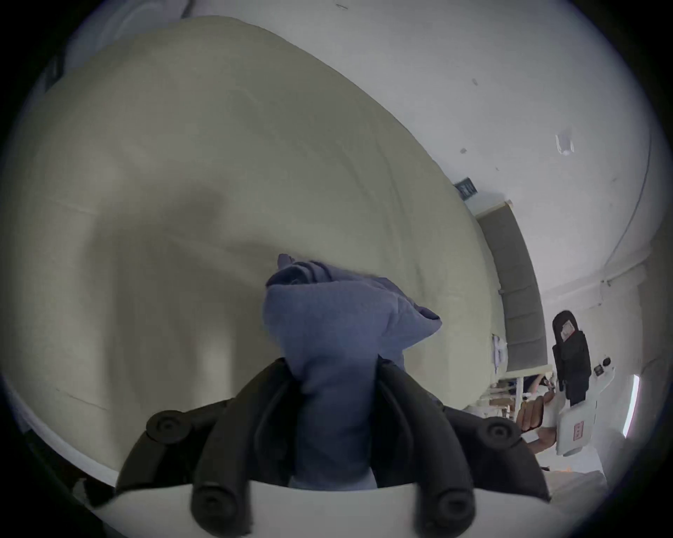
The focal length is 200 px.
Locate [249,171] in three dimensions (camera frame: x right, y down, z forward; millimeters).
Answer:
(-96, -109, 188)

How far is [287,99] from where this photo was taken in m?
0.267

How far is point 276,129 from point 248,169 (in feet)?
0.321

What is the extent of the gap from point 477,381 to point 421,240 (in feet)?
1.726

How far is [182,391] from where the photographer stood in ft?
0.323

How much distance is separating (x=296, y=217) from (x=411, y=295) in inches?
8.54

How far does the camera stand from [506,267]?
1004 millimetres

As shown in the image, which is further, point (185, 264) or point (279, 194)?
point (279, 194)

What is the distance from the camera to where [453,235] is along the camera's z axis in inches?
23.35

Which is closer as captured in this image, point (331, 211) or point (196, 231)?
point (196, 231)

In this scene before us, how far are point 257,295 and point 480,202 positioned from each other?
1677 millimetres

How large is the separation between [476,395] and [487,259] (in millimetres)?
834

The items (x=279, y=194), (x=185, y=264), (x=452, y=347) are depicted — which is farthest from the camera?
(x=452, y=347)

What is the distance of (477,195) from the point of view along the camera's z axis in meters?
1.174

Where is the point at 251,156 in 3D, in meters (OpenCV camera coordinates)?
(-0.100, -0.133, 0.193)

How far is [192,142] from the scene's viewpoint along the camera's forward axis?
0.484ft

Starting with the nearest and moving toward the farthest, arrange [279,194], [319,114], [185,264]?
[185,264] < [279,194] < [319,114]

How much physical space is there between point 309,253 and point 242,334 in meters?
0.107

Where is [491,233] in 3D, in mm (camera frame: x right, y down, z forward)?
(1123, -263, 1146)

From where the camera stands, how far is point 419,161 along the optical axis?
651mm

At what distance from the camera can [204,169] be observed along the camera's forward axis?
154mm

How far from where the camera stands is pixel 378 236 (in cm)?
29.4
